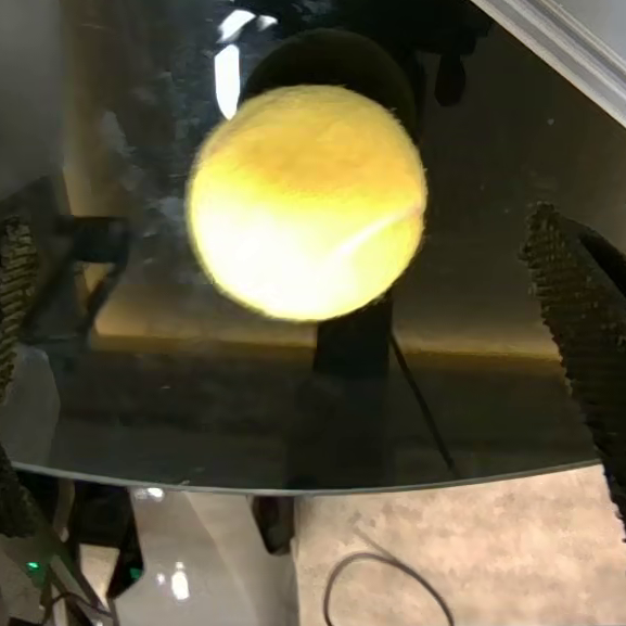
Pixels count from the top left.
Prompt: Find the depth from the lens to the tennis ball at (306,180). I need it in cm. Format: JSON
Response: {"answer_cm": 17.0}

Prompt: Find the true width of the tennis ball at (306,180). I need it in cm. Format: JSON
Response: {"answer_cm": 6.2}

